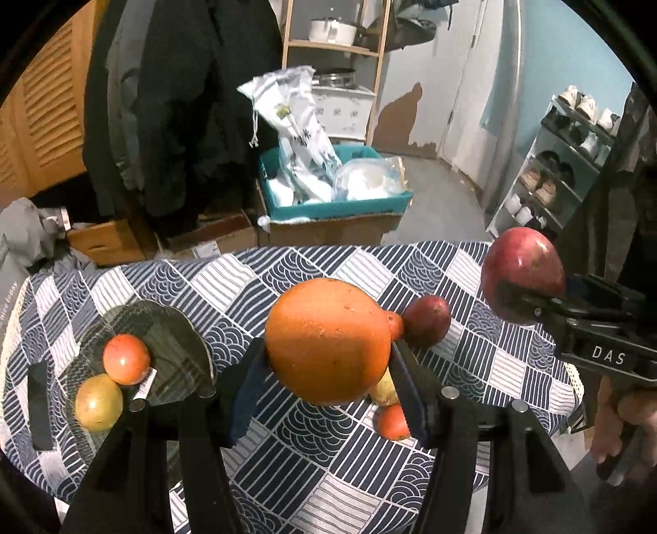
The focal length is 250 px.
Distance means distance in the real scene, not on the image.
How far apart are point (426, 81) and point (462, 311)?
5.337ft

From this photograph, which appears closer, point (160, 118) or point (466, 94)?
point (160, 118)

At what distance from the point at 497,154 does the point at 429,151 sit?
0.617 meters

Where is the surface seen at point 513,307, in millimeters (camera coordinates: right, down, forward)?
(115, 19, 124)

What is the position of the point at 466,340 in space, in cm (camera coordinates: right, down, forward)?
(22.0, 10.0, 34.6)

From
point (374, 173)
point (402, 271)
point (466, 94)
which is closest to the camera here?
point (402, 271)

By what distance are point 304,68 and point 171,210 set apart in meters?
0.464

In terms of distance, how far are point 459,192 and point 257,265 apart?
61.34 inches

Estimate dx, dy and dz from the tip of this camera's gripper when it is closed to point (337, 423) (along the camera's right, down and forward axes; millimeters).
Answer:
(12, 130, 119)

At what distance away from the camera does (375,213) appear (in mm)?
583

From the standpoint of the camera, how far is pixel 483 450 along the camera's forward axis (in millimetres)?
177

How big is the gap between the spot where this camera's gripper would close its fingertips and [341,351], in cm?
3.5

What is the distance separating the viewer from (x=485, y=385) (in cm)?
29.7

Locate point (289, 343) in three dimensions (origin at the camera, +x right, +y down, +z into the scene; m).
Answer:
(-0.015, 0.026, 0.098)

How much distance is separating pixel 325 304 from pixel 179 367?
0.861ft

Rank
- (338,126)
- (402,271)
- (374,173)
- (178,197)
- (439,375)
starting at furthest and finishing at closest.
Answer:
(338,126) → (374,173) → (178,197) → (402,271) → (439,375)

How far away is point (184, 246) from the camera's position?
70.0 centimetres

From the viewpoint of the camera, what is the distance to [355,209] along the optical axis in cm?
55.2

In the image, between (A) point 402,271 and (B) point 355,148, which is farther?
(B) point 355,148

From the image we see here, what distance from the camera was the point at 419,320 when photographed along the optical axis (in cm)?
30.8

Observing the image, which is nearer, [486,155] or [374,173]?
[374,173]

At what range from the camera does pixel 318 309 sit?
0.336 feet

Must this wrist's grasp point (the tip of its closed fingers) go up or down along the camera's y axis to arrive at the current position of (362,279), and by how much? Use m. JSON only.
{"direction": "up", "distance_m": 0.031}

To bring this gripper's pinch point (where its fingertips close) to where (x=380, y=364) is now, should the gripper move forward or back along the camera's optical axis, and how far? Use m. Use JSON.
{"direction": "back", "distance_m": 0.027}

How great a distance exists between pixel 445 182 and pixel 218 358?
168.8 cm

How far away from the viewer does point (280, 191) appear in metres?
0.575

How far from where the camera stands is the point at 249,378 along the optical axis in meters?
0.086
